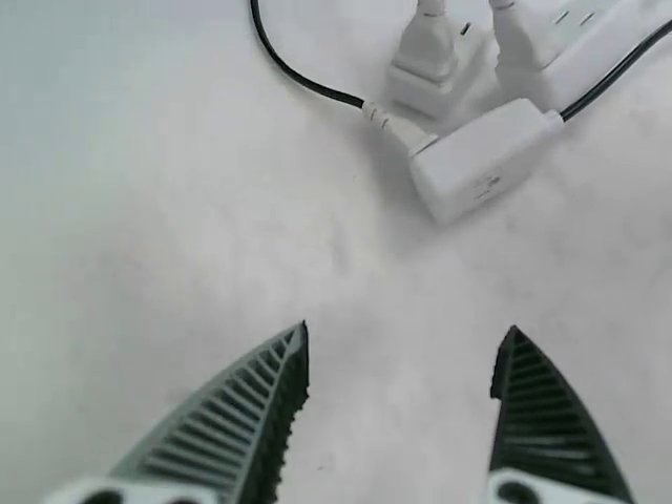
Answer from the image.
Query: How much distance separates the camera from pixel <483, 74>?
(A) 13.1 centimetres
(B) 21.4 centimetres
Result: B
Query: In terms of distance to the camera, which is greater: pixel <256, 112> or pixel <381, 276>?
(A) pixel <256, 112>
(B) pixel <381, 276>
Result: A
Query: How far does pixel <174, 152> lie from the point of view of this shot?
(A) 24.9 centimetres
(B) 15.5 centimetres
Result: A
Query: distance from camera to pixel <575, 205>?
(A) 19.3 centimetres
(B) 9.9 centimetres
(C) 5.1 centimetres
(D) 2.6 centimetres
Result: A
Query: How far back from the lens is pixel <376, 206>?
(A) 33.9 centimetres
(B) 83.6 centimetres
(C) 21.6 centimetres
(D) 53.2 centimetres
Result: C
